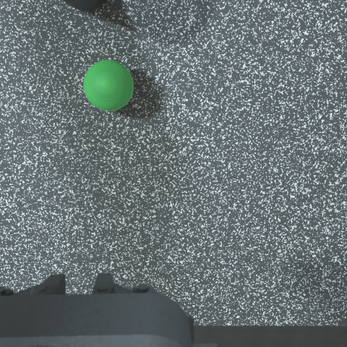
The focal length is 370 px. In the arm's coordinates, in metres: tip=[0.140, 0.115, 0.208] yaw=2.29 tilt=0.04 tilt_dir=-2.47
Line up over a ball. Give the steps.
Ball: at (108, 85)
Going straight down, the gripper lands at: (117, 205)
Offset right in the picture: about 0.000 m
Offset up in the picture: about 0.100 m
Picture right, in the arm's axes = (cos(yaw), sin(yaw)) = (cos(2.29), sin(2.29)) = (-0.659, 0.752)
Picture up, in the arm's axes = (-sin(yaw), cos(yaw)) = (-0.752, -0.659)
Move = offset right * picture right + offset up * picture up = 0.000 * (-0.659, 0.752) + 0.100 * (-0.752, -0.659) = (-0.075, -0.066) m
Goal = tip + move = (0.140, 0.115) + (-0.075, -0.066) = (0.065, 0.049) m
Distance to move = sqrt((-0.075)^2 + (-0.066)^2) = 0.100 m
Already lined up (within 0.02 m)? 0.100 >= 0.02, so no
